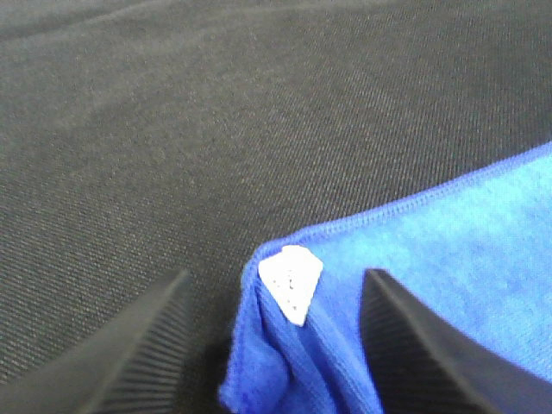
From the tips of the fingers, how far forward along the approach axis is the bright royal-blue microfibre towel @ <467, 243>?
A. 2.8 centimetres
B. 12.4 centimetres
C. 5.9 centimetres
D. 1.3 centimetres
C
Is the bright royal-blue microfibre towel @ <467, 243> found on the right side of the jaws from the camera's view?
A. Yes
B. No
A
